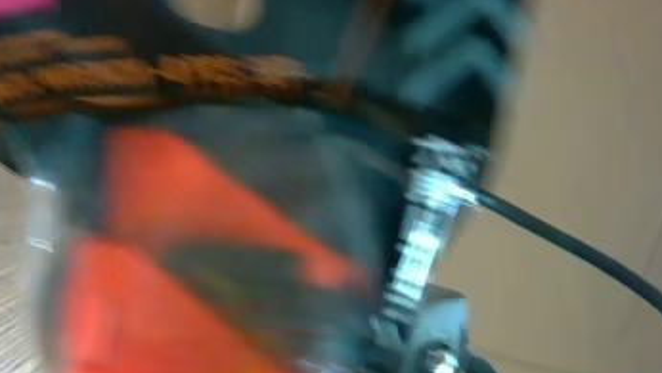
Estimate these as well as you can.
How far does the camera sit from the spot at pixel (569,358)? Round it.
82 cm.
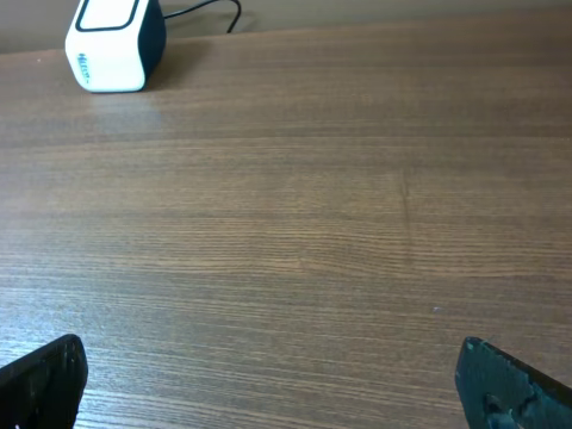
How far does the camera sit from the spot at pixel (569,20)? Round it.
46 cm.
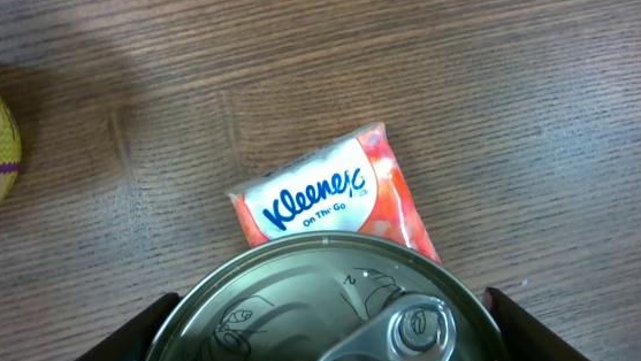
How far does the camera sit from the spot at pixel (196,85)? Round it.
13 cm.
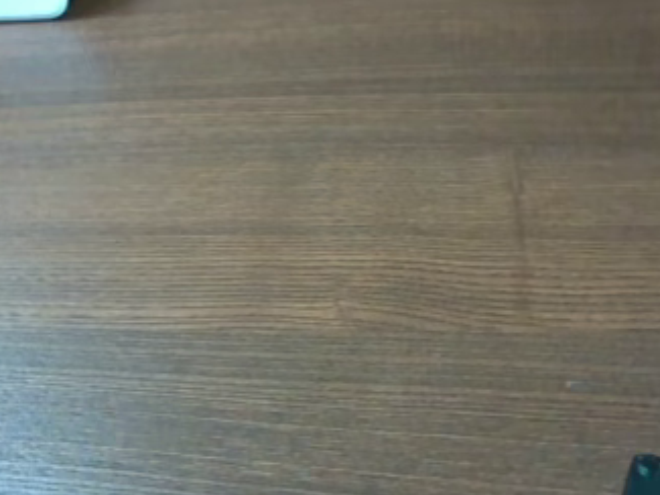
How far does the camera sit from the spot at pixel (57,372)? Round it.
26 cm.
